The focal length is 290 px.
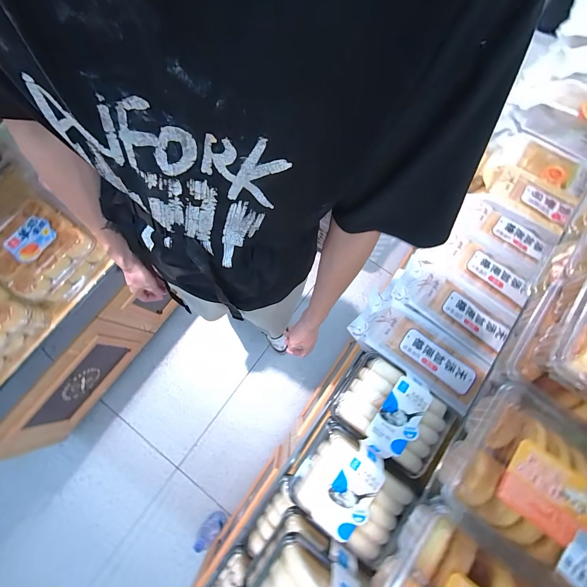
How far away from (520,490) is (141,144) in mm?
484

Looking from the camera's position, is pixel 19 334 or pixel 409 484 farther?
pixel 19 334

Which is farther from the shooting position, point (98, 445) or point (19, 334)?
point (98, 445)

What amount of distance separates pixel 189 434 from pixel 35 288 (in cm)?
76.5

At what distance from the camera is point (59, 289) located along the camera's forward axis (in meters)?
0.73

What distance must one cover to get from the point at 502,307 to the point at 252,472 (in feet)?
3.30

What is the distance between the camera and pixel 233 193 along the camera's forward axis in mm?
278

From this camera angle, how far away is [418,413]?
1.767ft

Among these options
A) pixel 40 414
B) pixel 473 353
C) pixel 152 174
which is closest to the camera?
pixel 152 174

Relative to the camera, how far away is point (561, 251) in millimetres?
417

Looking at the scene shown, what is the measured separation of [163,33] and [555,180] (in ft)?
2.91

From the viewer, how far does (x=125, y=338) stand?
1.04m

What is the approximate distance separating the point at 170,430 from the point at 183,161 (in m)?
1.21

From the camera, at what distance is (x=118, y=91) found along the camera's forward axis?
191 millimetres

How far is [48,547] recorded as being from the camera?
1031 millimetres

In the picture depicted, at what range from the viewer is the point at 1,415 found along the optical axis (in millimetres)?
750

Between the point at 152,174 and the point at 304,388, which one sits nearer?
the point at 152,174

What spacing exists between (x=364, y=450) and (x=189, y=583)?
93.2cm

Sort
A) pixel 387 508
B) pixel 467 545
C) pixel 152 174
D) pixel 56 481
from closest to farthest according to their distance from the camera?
pixel 152 174, pixel 467 545, pixel 387 508, pixel 56 481

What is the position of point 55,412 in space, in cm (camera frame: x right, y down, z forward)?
(-76.5, 38.3, 94.2)

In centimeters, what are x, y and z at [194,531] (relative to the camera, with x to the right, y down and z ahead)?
(-34.6, 83.6, 103.2)

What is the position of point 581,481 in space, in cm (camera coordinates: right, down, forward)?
(29.9, 19.5, 30.4)

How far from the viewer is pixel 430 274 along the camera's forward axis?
635mm
